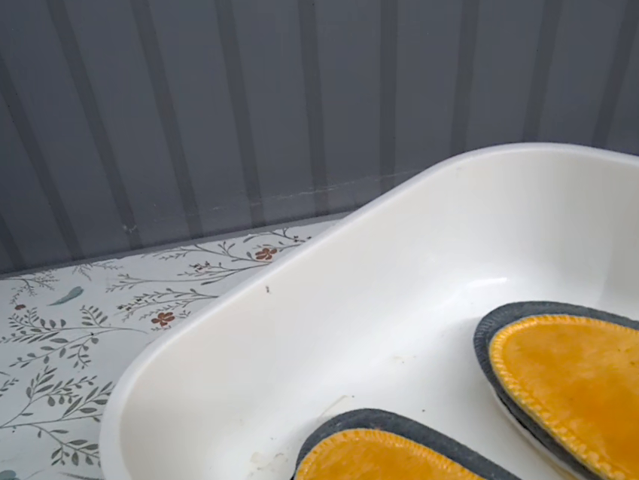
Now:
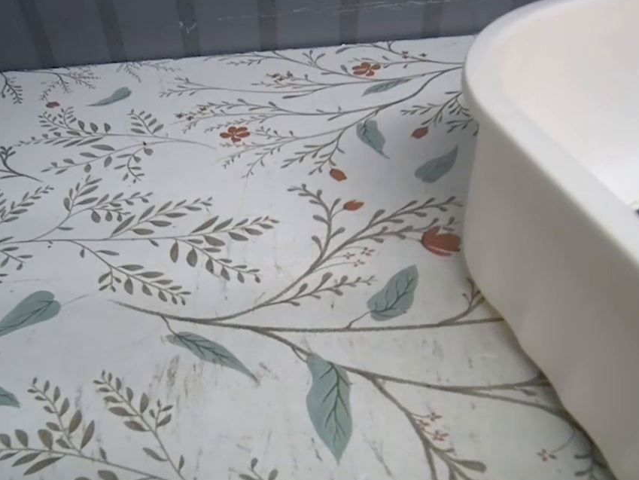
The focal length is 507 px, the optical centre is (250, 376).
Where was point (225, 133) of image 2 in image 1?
[155, 319]
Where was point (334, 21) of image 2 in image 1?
[246, 212]
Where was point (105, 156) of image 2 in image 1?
[61, 348]
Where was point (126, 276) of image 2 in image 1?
[73, 450]
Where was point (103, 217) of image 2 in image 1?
[57, 401]
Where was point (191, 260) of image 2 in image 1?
hidden
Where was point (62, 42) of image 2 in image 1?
[30, 249]
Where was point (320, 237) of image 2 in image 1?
hidden
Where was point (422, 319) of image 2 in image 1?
hidden
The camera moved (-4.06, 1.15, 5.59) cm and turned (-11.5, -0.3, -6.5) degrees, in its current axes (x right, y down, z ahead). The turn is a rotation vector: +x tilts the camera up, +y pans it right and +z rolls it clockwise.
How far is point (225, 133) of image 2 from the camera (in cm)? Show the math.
Same point in image 1: (155, 319)
Lens distortion: small, but non-square pixels can throw off triangulation
Estimated depth ≈ 27.2 cm
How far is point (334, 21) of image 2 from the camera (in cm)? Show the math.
Same point in image 1: (246, 212)
Lens distortion: small, but non-square pixels can throw off triangulation
Estimated depth ≈ 35.3 cm
